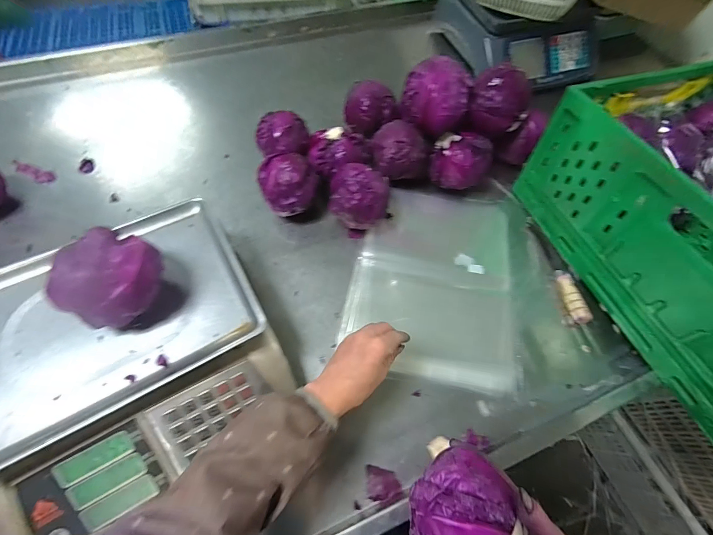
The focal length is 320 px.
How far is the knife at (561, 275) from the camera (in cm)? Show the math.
Edge pixels: (530, 218), (583, 324)
Physical size parallel to the image plane ≈ 21.7 cm
Size in pixels = sqrt((583 - 530)^2 + (324 - 218)^2) = 119 px
Depth = focal length * physical size / size in pixels = 320 * 21.7 / 119 = 58.4 cm
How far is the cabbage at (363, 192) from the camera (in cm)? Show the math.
Edge pixels: (359, 163), (359, 230)
Physical size parallel to the image plane ≈ 12.0 cm
Size in pixels = 230 - 163 = 67 px
Depth = focal length * physical size / size in pixels = 320 * 12.0 / 67 = 57.3 cm
